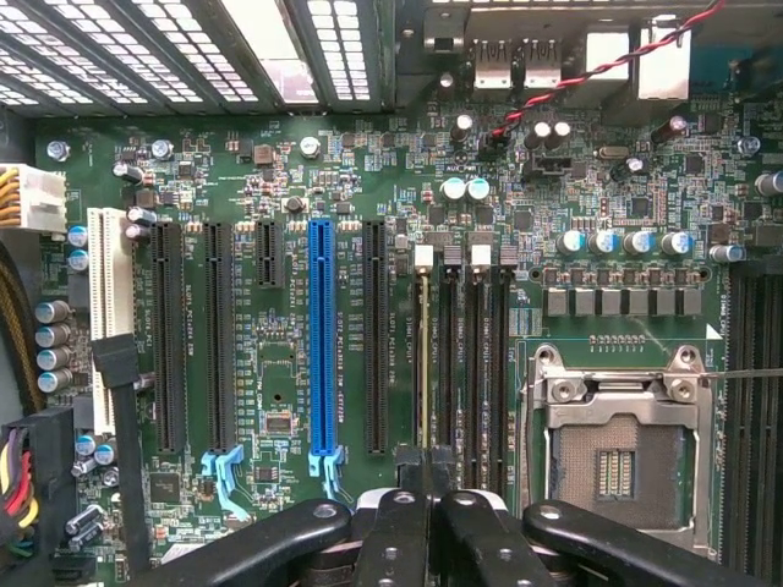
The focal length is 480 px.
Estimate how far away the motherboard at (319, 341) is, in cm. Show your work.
Actual size ≈ 26.9 cm
Opposite edges: (47, 354), (729, 323)
Size in the image = √((729 − 47)² + (354 − 323)²) = 683 px
Depth = focal length × actual size ÷ size in the image = 480 × 26.9 ÷ 683 = 18.9 cm
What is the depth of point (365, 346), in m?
0.189
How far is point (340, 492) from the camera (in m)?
0.194
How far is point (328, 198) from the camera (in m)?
0.190
